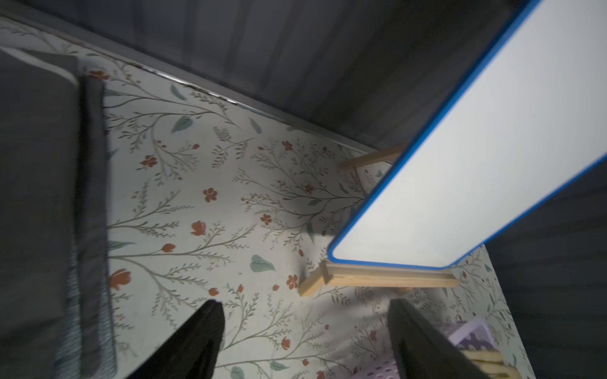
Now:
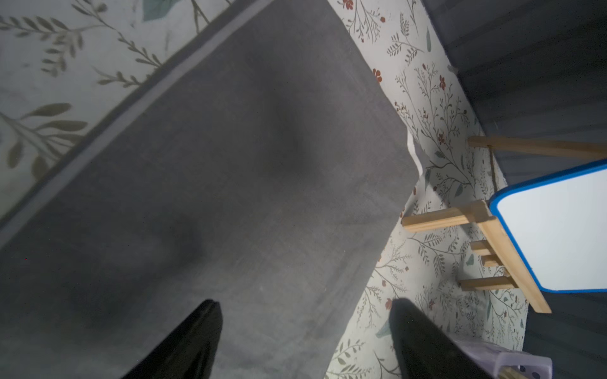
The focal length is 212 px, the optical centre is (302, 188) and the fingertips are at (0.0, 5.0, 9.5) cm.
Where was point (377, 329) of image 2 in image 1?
out of view
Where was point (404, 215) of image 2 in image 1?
[299, 282]
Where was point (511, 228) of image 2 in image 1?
[365, 258]
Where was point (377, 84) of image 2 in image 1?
[213, 201]
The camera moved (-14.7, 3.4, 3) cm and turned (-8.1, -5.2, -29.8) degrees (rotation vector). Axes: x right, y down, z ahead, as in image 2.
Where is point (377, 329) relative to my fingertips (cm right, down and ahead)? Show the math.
In image 1: out of view, so can't triangulate
Depth by eye ≈ 22.9 cm
Right of the camera ≈ 8.2 cm
Down from the camera ≈ 14.2 cm
Offset = (right, down, depth) - fingertips = (8.2, 14.2, 22.9) - (0.0, 5.0, 9.5) = (8.2, 9.2, 13.4) cm
If I closed now, would that point be between the fingertips? no
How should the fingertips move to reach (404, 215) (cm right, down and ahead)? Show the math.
In image 1: (299, 282)
Lens distortion: small
Corrected for the turn = (299, 282) rotated by (8.1, 5.2, 29.8) degrees = (281, 241)
Disparity in x = 281 - 404 = -123 px
Pixels from centre = 281 - 302 = -21 px
Depth = (focal length * move right - pixels from centre * move ahead) / disparity = (212 * (-14.7) - (-21) * 3) / (-123) = (-3116.4 - (-63)) / (-123) = -3053.4 / (-123) = 24.8 cm
Right of the camera ≈ 11.9 cm
Down from the camera ≈ 2.9 cm
Offset = (right, down, depth) - fingertips = (11.9, 2.9, 24.8) - (0.0, 5.0, 9.5) = (11.9, -2.1, 15.3) cm
If I closed now, would that point be between the fingertips? no
